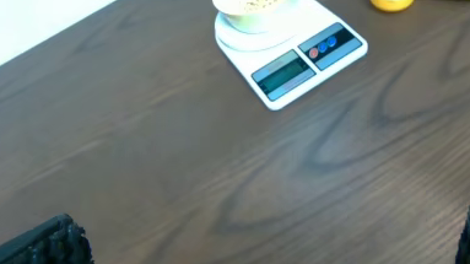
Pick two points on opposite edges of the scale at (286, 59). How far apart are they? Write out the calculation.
Real size ≈ 15.0 cm
Edge pixels: (239, 69), (327, 10)
Size in the image = √((327 - 239)² + (69 - 10)²) = 106 px
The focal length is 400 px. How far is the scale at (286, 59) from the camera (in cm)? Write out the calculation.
Depth = focal length × real size / size in the image = 400 × 15.0 / 106 = 56.6 cm
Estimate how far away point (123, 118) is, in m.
0.561
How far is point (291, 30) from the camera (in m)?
0.548
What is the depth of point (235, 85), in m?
0.545
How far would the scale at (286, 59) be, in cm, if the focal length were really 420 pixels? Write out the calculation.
Depth = focal length × real size / size in the image = 420 × 15.0 / 106 = 59.4 cm
